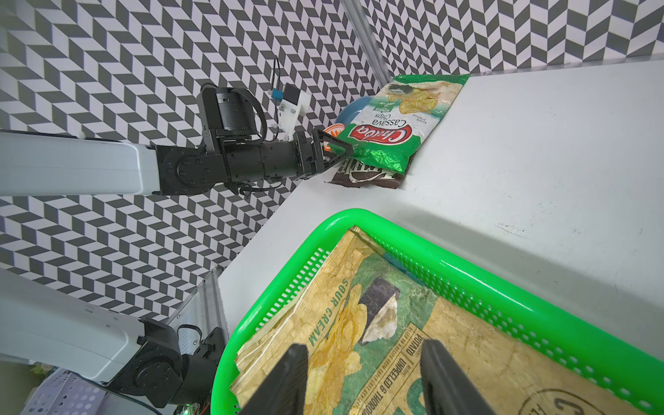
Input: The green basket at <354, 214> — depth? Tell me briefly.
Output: The green basket at <354, 214> appears at a camera distance of 29.7 cm.
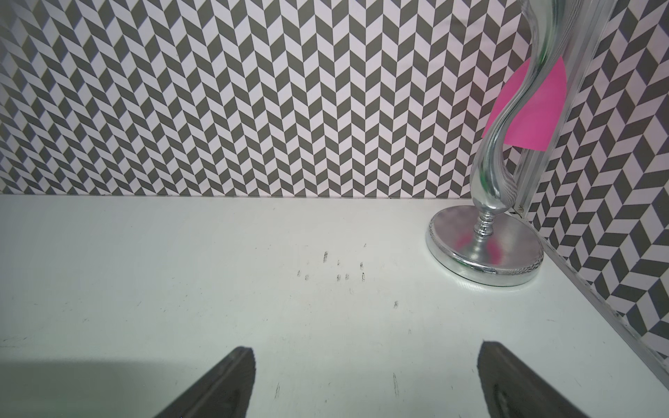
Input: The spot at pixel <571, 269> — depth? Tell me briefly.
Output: The spot at pixel <571, 269> appears at a camera distance of 32.0 cm.
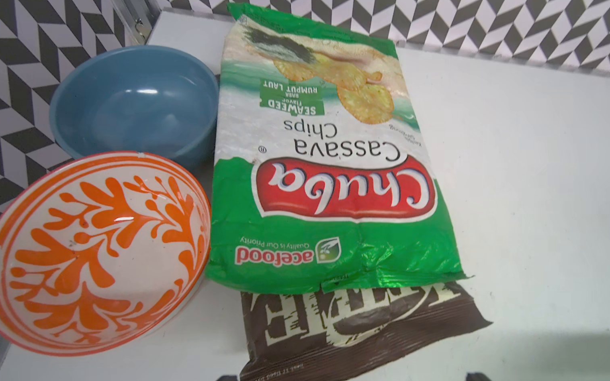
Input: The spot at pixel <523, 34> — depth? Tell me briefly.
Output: The spot at pixel <523, 34> appears at a camera distance of 34.0 cm.
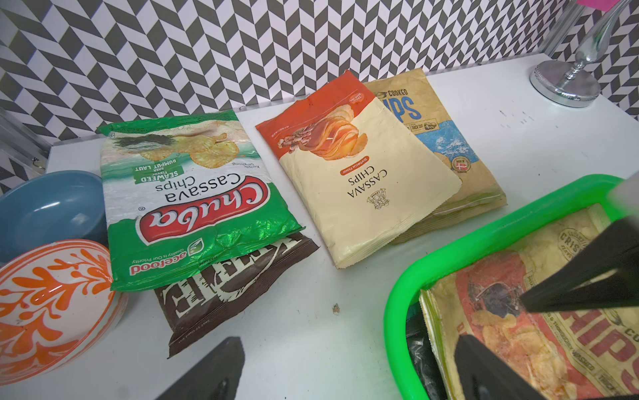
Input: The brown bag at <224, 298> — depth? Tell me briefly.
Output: The brown bag at <224, 298> appears at a camera distance of 24.3 cm.
